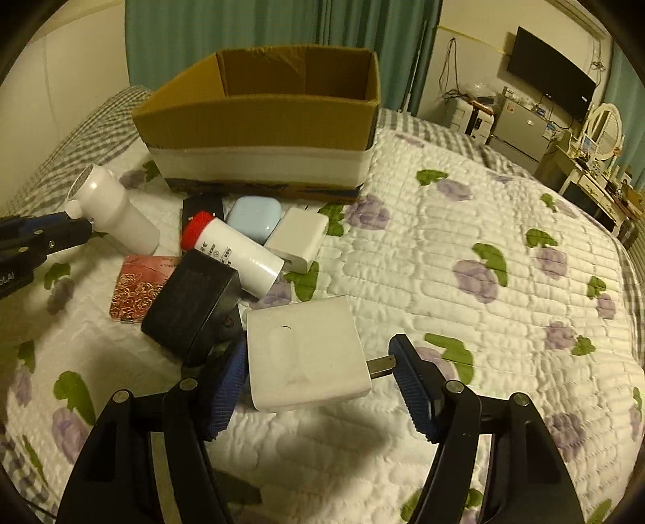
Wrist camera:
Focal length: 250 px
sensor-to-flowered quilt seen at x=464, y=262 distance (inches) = 8
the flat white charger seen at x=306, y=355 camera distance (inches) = 4
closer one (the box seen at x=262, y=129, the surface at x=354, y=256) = box seen at x=262, y=129
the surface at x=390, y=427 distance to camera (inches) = 5
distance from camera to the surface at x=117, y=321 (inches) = 6
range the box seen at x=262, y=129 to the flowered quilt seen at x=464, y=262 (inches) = 8
